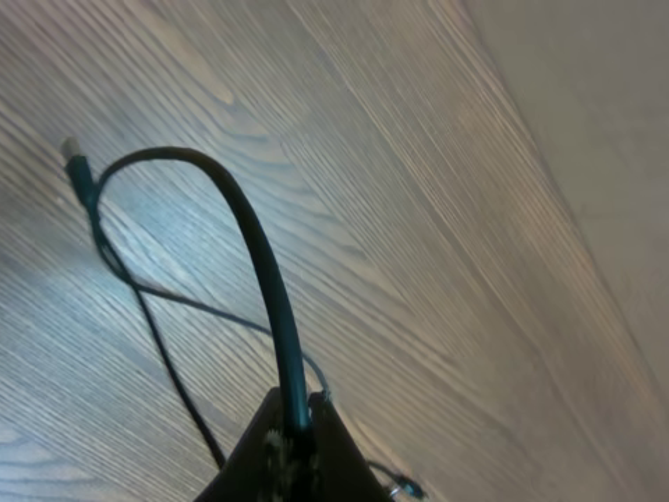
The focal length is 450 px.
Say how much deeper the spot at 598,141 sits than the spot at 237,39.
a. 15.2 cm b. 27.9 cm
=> a. 15.2 cm
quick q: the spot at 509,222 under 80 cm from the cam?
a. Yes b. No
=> a. Yes
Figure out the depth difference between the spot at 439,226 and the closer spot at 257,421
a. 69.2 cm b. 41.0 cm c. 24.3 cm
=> b. 41.0 cm
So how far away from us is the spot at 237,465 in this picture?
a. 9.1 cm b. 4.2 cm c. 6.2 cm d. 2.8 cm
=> c. 6.2 cm
